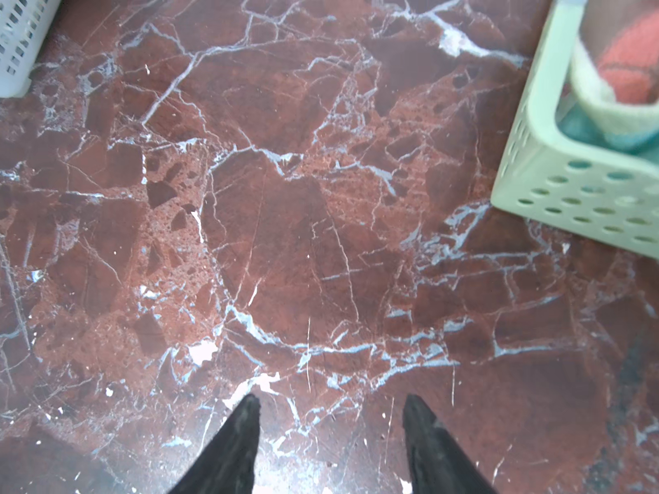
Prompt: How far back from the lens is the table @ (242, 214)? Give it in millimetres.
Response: About 220 mm

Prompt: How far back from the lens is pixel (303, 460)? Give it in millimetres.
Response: About 175 mm

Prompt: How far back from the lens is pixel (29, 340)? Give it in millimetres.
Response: About 227 mm

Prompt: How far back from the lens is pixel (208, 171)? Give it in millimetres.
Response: About 234 mm

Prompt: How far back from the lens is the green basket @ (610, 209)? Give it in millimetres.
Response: About 137 mm

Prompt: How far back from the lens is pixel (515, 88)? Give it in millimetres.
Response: About 205 mm

